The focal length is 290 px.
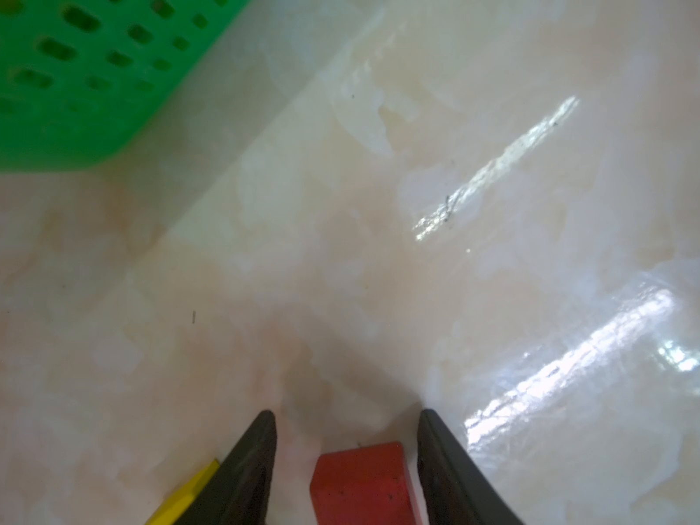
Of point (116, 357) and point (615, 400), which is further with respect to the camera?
point (116, 357)

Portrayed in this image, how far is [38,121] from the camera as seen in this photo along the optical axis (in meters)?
0.065

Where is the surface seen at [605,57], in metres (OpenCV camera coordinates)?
(0.071, -0.053, 0.080)

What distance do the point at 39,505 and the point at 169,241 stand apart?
0.407 feet

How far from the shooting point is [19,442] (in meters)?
0.122

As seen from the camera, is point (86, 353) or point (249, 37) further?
point (86, 353)

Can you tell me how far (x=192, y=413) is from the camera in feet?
0.361

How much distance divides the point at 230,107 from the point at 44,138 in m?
0.047

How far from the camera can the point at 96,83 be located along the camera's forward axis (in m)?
0.068

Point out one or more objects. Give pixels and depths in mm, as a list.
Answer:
- red block (359, 481): 89 mm

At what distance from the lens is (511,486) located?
0.097 metres

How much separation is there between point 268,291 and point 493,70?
94mm

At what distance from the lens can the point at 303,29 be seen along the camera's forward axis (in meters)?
0.090

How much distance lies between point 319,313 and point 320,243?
0.073 feet

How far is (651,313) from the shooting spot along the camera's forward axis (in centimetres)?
8.6

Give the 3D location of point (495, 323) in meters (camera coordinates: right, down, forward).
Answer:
(0.045, 0.018, 0.092)

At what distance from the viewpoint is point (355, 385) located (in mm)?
100
